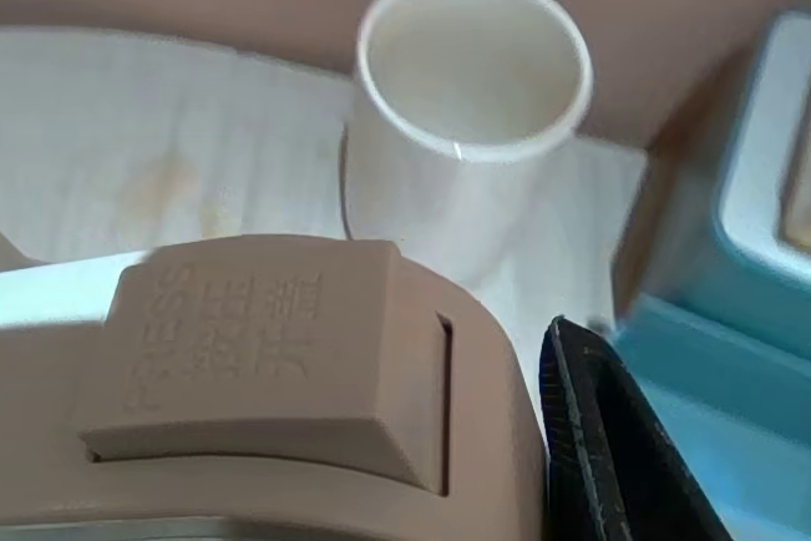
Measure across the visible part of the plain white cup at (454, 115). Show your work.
Actual size ~ 6.2 cm
Edge pixels: (356, 74), (548, 155)
Apparent size = sqrt((548 - 356)**2 + (155 - 74)**2) = 208 px
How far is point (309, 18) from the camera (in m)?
0.34
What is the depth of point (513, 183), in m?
0.25
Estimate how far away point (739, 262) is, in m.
0.25
